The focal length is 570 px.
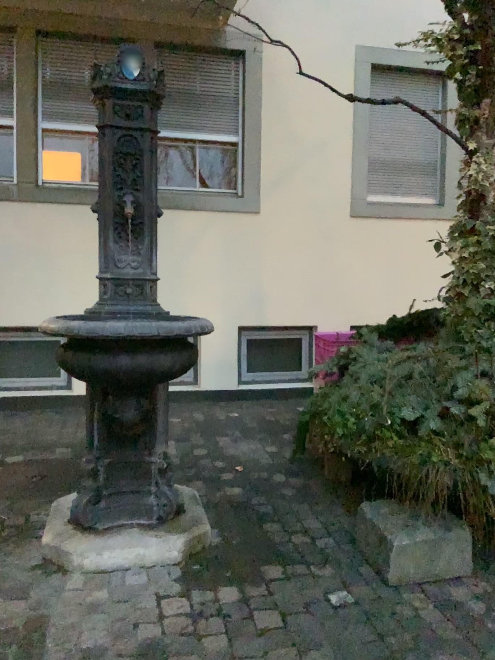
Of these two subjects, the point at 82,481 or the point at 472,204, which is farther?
the point at 472,204

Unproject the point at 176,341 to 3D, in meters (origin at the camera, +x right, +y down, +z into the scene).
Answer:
(-0.26, 0.04, 2.11)

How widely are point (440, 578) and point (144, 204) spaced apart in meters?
1.98

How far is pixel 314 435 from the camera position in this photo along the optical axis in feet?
10.6

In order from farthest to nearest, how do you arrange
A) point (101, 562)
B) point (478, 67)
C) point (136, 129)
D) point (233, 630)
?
point (478, 67)
point (136, 129)
point (101, 562)
point (233, 630)

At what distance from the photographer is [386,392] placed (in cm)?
279

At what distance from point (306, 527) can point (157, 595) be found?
2.80ft

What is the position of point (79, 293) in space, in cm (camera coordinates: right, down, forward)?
(-141, -31, 483)

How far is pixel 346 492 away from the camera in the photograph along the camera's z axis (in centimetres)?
312

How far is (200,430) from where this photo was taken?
4189 millimetres

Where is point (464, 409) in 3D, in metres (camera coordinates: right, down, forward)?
(0.94, 0.34, 2.50)

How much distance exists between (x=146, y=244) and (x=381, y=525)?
1560 millimetres

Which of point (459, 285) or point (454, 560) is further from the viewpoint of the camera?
point (459, 285)

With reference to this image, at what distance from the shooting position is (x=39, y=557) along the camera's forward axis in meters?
2.39

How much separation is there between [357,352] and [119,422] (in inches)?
60.8

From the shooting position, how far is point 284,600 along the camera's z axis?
2.15m

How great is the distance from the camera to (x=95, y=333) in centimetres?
202

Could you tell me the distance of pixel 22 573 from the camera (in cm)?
228

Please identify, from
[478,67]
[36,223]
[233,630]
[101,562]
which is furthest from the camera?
[36,223]

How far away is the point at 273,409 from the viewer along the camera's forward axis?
16.1ft

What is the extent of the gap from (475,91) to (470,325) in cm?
124

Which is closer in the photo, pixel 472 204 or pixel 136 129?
pixel 136 129

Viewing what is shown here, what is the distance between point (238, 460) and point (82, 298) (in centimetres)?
212
